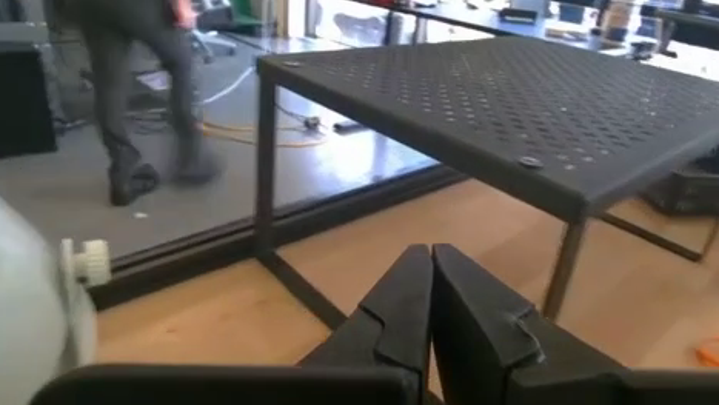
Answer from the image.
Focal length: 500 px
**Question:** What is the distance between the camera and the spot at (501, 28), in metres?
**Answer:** 2.065 m

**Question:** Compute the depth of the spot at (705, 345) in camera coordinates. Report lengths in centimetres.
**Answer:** 33.9 cm

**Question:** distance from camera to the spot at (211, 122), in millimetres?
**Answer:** 2861 mm

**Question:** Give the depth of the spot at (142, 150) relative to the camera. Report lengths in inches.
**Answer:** 96.2 in

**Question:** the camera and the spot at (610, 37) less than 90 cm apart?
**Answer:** no

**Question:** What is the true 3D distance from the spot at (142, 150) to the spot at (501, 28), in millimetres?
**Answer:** 1764 mm

